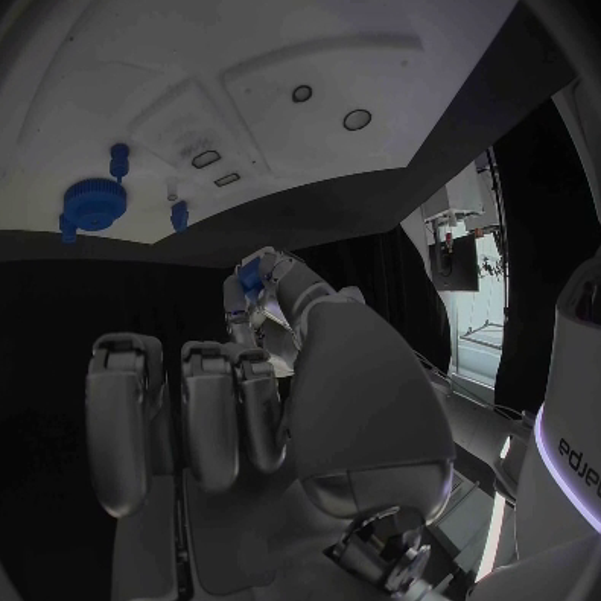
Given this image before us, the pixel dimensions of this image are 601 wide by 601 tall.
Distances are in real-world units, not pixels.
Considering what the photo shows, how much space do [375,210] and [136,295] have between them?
801mm

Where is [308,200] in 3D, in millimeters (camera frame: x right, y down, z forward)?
(13, -124, 302)

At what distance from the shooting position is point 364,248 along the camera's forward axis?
1.280 meters

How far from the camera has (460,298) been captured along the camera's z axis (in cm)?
231.3

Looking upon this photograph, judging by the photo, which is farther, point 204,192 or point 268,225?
point 268,225

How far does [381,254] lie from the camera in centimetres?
126.5

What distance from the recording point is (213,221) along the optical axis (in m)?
0.293

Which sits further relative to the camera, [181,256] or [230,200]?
[181,256]

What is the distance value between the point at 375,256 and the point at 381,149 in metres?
1.194

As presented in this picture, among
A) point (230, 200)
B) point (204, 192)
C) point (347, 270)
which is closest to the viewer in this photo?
point (204, 192)

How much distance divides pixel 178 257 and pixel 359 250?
1.088 metres

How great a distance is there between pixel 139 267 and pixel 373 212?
78.5 cm

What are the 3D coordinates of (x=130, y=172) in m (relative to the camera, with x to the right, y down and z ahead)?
(-0.138, -0.089, 0.120)

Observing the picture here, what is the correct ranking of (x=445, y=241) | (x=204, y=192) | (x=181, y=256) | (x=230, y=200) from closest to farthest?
(x=204, y=192), (x=230, y=200), (x=181, y=256), (x=445, y=241)

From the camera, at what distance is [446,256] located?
1.455 meters

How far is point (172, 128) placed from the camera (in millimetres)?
99

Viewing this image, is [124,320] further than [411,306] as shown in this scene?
No

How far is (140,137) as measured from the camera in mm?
92

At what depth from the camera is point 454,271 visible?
1.399 m

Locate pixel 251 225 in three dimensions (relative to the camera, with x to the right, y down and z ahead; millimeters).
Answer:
(-90, -113, 367)

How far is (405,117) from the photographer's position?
13.3 centimetres

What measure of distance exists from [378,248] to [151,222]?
50.50 inches

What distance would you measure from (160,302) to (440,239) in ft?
6.446
